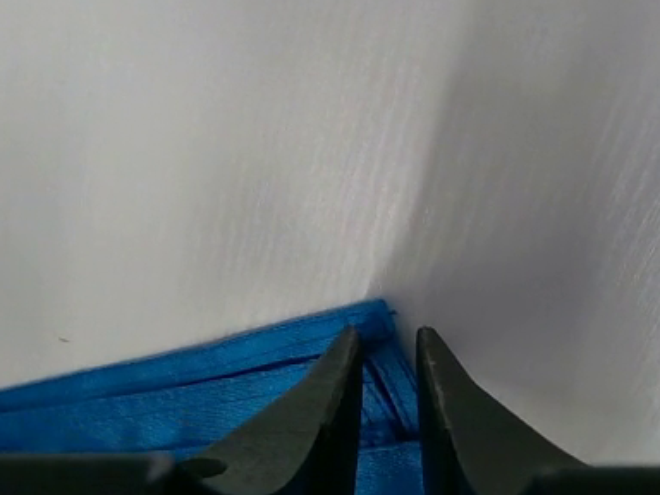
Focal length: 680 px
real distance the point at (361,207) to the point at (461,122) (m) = 0.028
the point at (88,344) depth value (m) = 0.189
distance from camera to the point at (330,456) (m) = 0.088
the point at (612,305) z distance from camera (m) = 0.129
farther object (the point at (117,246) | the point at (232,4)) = point at (117,246)
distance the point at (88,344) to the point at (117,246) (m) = 0.032
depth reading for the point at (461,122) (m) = 0.131
